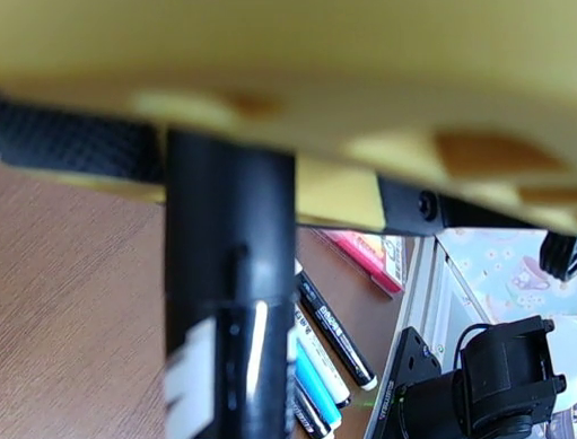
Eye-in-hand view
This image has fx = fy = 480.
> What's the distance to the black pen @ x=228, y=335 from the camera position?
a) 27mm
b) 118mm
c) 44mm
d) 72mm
c) 44mm
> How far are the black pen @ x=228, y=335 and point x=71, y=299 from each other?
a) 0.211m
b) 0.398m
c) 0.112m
a) 0.211m
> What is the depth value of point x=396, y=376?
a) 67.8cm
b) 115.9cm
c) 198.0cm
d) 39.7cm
d) 39.7cm
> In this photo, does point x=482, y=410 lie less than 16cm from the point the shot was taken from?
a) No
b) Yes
a) No
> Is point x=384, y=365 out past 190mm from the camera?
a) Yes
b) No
a) Yes
